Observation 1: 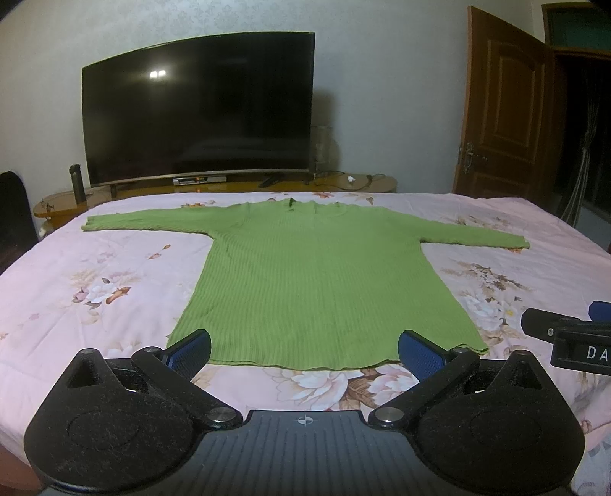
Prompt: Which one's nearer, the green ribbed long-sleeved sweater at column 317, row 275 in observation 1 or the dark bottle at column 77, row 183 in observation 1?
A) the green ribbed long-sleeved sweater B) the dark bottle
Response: A

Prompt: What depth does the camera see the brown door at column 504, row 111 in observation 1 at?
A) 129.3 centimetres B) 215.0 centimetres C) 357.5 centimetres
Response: A

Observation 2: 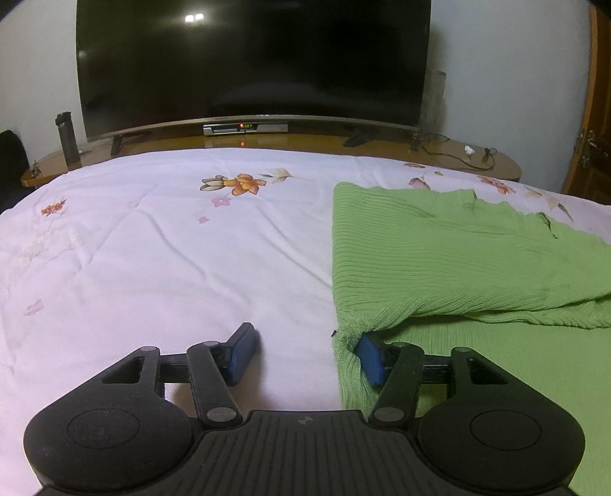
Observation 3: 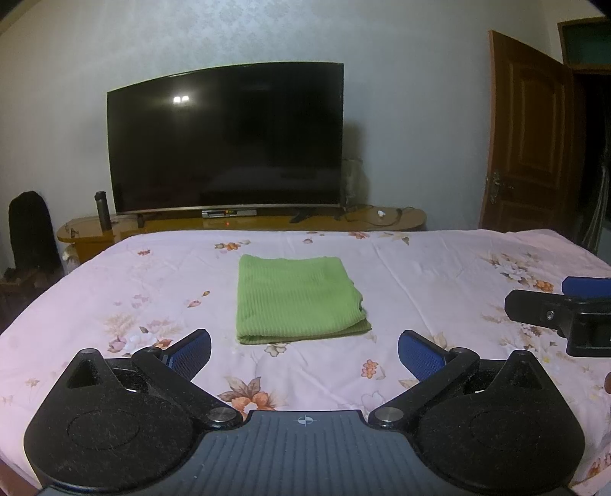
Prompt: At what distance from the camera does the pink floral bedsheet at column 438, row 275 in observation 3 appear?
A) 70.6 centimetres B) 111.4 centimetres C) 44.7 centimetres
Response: A

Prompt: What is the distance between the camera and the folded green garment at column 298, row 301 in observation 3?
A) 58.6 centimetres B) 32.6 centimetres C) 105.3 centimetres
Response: A

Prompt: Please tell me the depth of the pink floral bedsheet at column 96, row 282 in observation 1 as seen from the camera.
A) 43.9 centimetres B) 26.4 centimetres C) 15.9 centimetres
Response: A

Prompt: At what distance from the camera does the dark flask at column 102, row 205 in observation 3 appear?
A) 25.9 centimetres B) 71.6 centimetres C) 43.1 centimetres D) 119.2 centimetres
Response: D

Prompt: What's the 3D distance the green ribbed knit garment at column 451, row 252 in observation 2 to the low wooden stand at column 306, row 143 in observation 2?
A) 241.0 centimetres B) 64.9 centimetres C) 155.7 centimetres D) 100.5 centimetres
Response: B

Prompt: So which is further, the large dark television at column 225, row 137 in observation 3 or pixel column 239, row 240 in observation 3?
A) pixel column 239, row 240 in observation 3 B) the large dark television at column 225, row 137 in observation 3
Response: B

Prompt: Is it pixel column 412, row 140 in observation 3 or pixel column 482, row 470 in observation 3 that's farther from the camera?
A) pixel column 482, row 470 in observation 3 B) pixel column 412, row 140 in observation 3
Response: B

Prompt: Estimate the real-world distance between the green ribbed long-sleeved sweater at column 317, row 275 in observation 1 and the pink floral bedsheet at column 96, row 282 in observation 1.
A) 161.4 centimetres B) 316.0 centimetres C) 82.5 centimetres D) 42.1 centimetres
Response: D

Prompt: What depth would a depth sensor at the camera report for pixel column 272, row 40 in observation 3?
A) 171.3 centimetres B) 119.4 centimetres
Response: B

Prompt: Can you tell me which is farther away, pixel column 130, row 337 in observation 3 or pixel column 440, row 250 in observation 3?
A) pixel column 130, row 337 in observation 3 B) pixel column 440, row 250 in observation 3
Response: B

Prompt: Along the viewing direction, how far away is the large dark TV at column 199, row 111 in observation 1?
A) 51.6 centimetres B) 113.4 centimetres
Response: B

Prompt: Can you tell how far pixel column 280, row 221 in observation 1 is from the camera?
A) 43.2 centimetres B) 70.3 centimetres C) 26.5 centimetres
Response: B

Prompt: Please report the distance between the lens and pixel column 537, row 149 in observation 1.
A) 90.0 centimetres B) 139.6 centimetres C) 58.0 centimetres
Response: B

